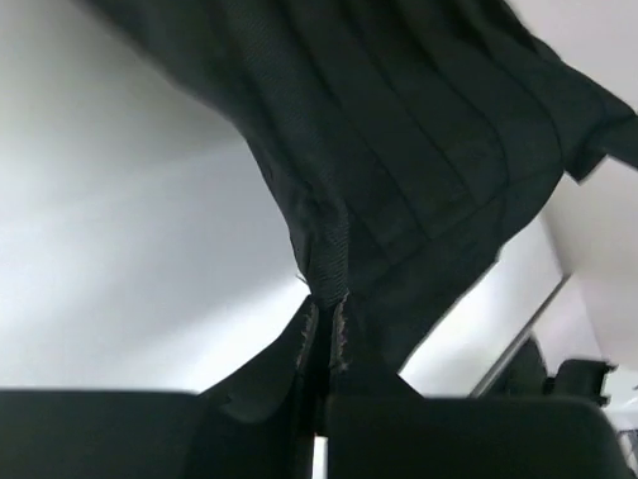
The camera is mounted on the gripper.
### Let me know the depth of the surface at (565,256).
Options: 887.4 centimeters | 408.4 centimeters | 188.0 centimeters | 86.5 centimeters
86.5 centimeters

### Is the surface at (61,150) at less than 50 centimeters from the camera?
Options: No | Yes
Yes

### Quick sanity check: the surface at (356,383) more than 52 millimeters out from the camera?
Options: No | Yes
Yes

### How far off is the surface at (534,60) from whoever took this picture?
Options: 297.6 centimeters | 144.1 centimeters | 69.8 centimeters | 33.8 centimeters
33.8 centimeters

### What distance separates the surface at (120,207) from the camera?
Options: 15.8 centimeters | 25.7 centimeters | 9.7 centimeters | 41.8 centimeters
41.8 centimeters

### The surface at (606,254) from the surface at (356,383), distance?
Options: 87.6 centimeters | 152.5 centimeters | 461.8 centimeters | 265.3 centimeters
87.6 centimeters

